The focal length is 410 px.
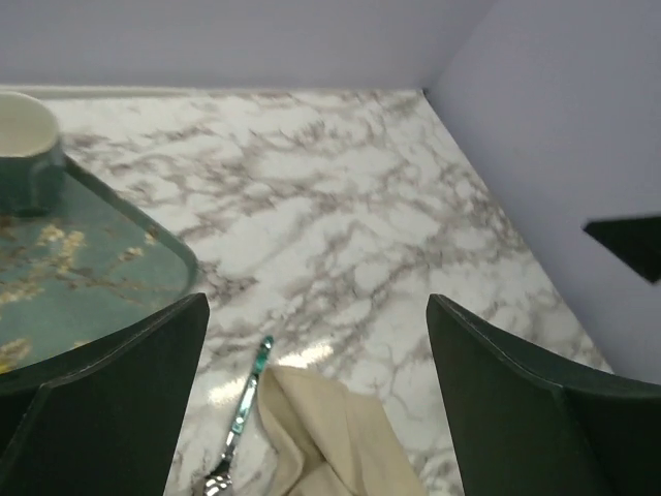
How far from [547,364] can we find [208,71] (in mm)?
679

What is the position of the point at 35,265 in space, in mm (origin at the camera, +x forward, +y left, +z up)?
(422, 314, -13)

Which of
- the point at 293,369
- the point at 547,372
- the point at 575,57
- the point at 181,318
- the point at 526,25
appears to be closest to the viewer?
the point at 547,372

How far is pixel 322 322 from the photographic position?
53.6 cm

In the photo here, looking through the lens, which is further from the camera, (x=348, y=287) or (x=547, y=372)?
(x=348, y=287)

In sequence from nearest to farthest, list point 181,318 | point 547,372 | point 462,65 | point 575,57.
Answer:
point 547,372, point 181,318, point 575,57, point 462,65

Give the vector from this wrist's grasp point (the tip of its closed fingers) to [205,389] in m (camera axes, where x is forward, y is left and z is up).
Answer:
(0.290, 0.133, -0.129)

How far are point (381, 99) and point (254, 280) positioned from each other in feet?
1.696

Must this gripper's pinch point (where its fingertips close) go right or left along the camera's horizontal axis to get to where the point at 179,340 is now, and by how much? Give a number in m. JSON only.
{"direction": "left", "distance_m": 0.041}

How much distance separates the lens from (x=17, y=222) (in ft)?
1.426

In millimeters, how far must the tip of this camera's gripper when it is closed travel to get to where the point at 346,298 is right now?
424

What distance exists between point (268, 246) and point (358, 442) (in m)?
0.275

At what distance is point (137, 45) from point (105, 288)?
13.37 inches

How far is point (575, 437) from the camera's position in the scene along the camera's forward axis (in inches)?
2.33

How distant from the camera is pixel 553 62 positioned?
0.730m

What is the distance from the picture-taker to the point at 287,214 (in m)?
0.598

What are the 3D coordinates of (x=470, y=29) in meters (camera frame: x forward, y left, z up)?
(0.831, -0.285, 0.463)

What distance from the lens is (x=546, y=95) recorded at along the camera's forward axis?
0.750m

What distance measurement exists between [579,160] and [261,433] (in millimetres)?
701

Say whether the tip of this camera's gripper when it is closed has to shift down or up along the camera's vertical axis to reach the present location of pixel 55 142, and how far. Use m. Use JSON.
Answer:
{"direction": "up", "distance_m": 0.124}

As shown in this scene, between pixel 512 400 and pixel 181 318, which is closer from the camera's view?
pixel 512 400

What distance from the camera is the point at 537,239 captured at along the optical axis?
81.9 centimetres

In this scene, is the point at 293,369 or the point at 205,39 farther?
the point at 205,39

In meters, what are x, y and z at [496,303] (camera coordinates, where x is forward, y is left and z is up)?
(0.690, -0.279, -0.086)

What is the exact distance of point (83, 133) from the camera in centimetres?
52.5

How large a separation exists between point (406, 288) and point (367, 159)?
253 millimetres

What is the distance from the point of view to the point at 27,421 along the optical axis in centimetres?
6.3
